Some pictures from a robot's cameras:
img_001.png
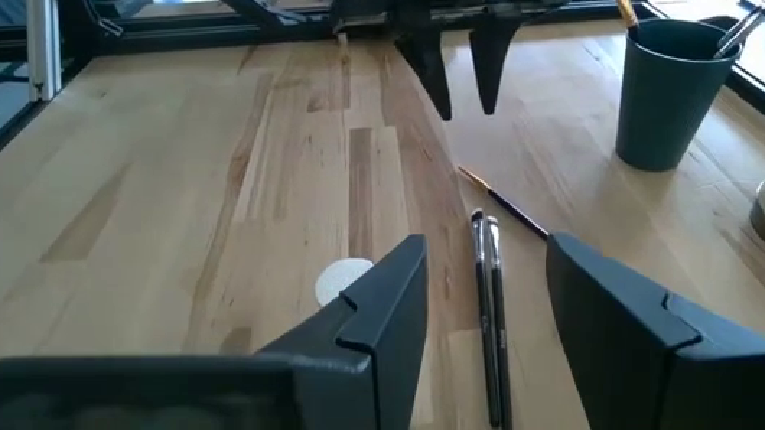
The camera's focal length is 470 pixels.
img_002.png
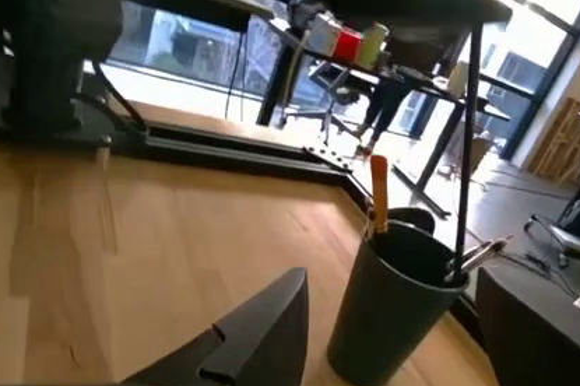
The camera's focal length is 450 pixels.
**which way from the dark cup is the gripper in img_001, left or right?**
Left.

